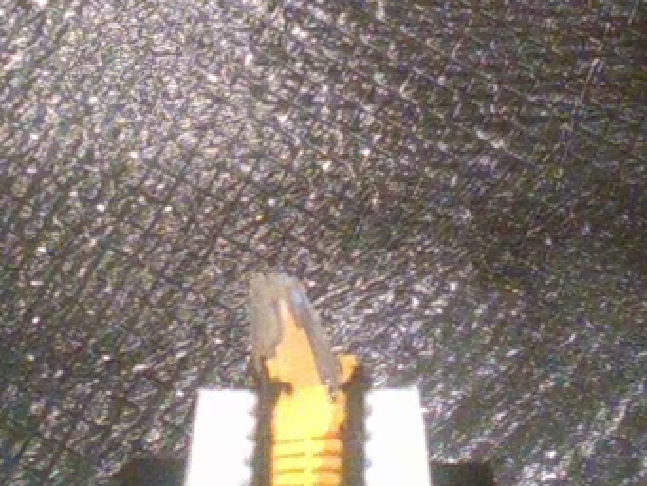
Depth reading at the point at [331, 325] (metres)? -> 0.340
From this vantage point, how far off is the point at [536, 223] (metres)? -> 0.352
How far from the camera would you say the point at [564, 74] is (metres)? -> 0.359
